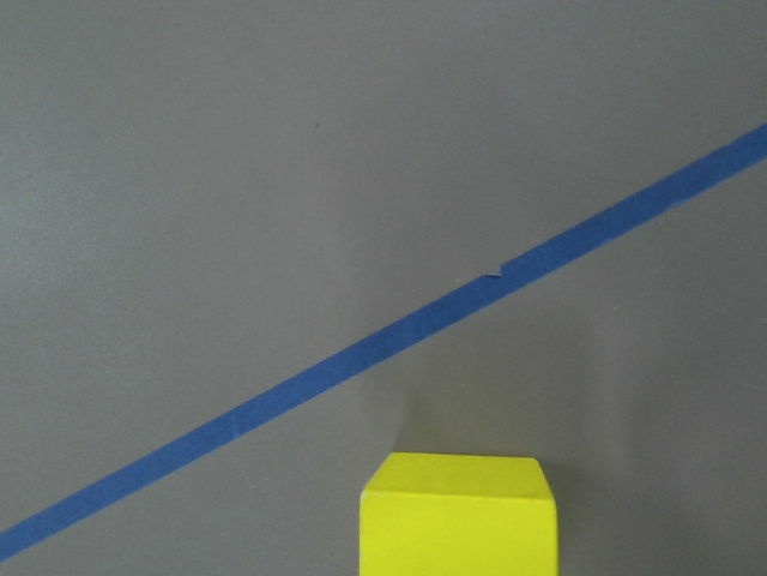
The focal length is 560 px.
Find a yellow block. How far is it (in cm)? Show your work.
Position in the image: (440, 515)
Opposite edges: (361, 514), (555, 514)
Apparent size = 555 - 361 = 194 px
Actual size ~ 4.8 cm
Depth = focal length * actual size / apparent size = 560 * 4.8 / 194 = 13.9 cm
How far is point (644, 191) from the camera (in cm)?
18.4
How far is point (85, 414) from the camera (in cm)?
21.1
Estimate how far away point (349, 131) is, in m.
0.20
